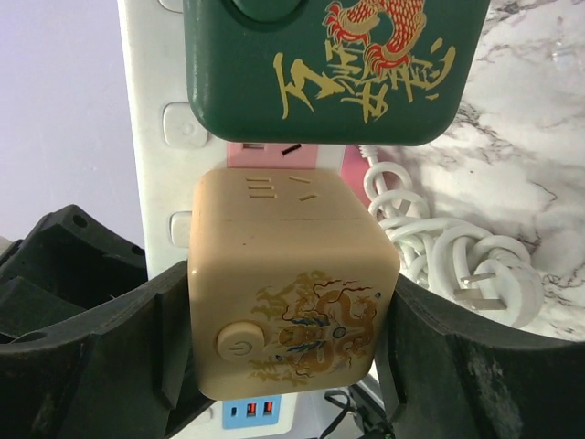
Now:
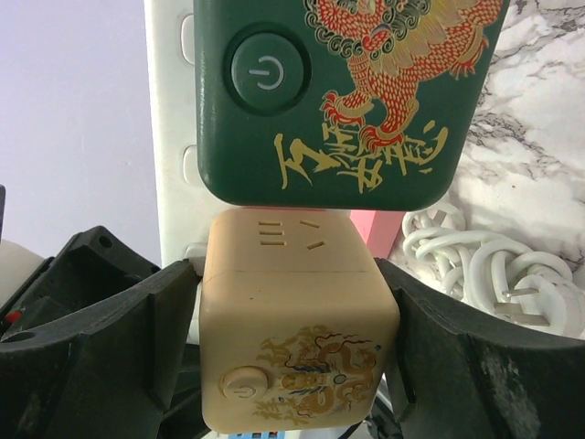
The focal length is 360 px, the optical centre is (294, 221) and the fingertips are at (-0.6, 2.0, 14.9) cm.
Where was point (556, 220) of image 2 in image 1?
[512, 203]
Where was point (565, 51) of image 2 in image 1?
[510, 34]
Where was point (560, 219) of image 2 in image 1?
[517, 201]
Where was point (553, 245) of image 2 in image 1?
[511, 228]
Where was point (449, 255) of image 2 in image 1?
[413, 244]
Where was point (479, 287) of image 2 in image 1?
[441, 274]
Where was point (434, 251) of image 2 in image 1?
[399, 241]
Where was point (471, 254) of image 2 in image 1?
[434, 241]
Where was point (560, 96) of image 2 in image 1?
[508, 79]
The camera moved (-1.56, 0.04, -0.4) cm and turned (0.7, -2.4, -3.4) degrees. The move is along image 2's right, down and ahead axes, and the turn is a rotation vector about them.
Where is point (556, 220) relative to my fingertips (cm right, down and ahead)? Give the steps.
Match in image 1: (512, 203)
Lens distortion: small
Without the rotation = (512, 203) rotated by (-0.7, 2.4, 3.4) degrees = (534, 221)
Shift in x = 534 - 556 = -22 px
Pixels from centre = 534 - 294 = 240 px
Depth = (focal length · move right - pixels from centre · move ahead) / shift = (360 · (-1.56) - 240 · (-0.4)) / (-22) = (-561.6 - (-96)) / (-22) = -465.6 / (-22) = 21.2 cm
Right of the camera ≈ 15.6 cm
Down from the camera ≈ 0.0 cm
From the fingertips = (right, down, depth) - fingertips = (15.6, 0.0, 21.2) - (-0.6, 2.0, 14.9) = (16.2, -2.0, 6.3) cm
Would the fingertips close on that exact spot? no
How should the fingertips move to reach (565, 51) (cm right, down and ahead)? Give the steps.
Match in image 1: (510, 34)
Lens distortion: small
Without the rotation = (510, 34) rotated by (-0.7, 2.4, 3.4) degrees = (541, 48)
Shift in x = 541 - 565 = -24 px
Pixels from centre = 541 - 294 = 247 px
Depth = (focal length · move right - pixels from centre · move ahead) / shift = (360 · (-1.56) - 247 · (-0.4)) / (-24) = (-561.6 - (-98.8)) / (-24) = -462.8 / (-24) = 19.3 cm
Right of the camera ≈ 14.7 cm
Down from the camera ≈ -9.2 cm
From the fingertips = (right, down, depth) - fingertips = (14.7, -9.2, 19.3) - (-0.6, 2.0, 14.9) = (15.3, -11.2, 4.4) cm
Would the fingertips close on that exact spot? no
